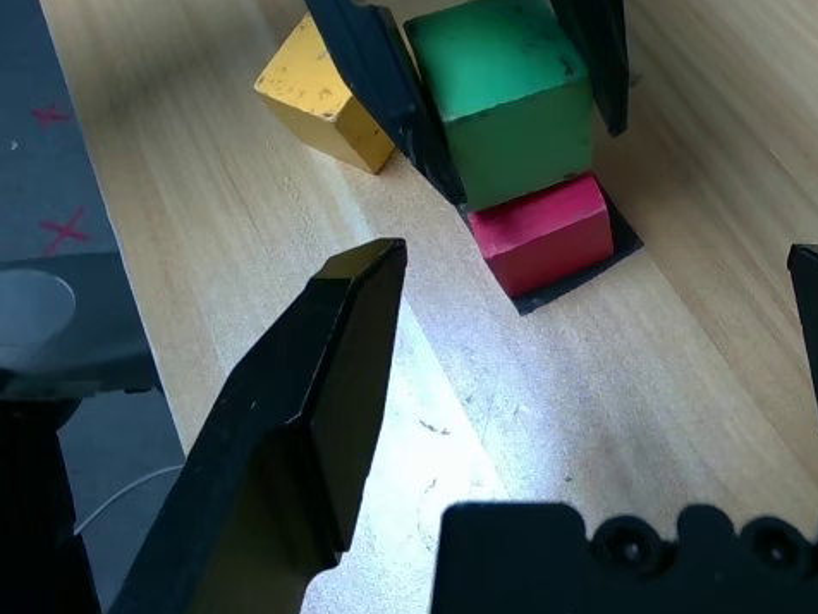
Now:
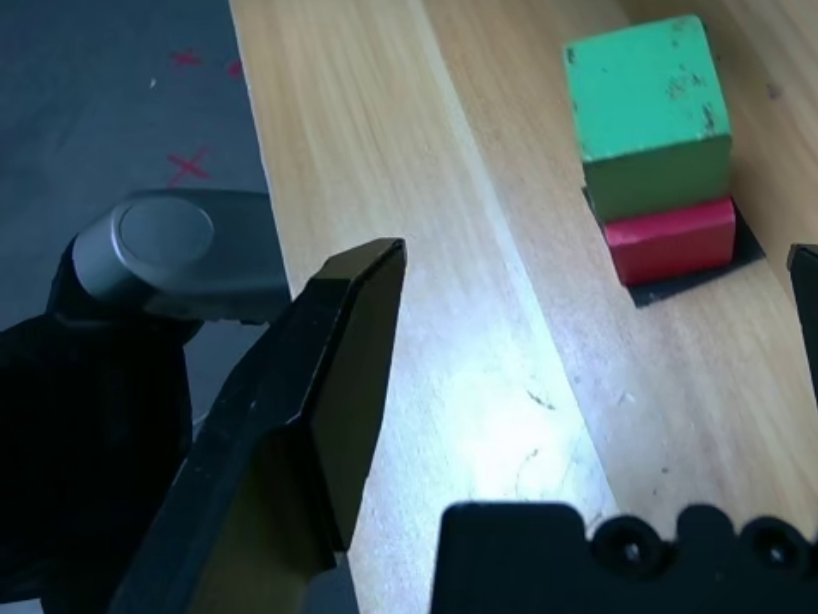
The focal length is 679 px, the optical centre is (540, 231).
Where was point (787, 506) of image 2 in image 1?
[694, 496]
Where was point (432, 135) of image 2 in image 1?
[290, 164]
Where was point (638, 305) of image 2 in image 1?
[522, 312]
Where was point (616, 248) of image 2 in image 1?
[492, 259]
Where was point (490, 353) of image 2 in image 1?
hidden
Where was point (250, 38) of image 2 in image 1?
[80, 83]
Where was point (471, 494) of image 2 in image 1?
[370, 540]
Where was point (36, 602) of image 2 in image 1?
out of view
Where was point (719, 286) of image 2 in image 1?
[601, 281]
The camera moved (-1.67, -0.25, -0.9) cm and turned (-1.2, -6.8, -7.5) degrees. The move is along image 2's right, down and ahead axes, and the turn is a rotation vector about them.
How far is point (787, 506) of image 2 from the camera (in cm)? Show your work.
Match in image 1: (694, 496)
Lens distortion: small
Corrected for the turn = (694, 496) rotated by (1.2, 6.8, 7.5) degrees = (743, 511)
Disparity in x = 743 - 787 = -44 px
Pixels from centre = 743 - 540 = 203 px
Depth = (focal length * move right - pixels from centre * move ahead) / disparity = (679 * (-1.67) - 203 * (-0.9)) / (-44) = (-1133.93 - (-182.7)) / (-44) = -951.23 / (-44) = 21.6 cm
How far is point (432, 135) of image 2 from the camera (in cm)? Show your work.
Match in image 1: (290, 164)
Lens distortion: small
Corrected for the turn = (290, 164) rotated by (1.2, 6.8, 7.5) degrees = (389, 126)
Disparity in x = 389 - 432 = -43 px
Pixels from centre = 389 - 540 = -151 px
Depth = (focal length * move right - pixels from centre * move ahead) / disparity = (679 * (-1.67) - (-151) * (-0.9)) / (-43) = (-1133.93 - 135.9) / (-43) = -1269.83 / (-43) = 29.5 cm
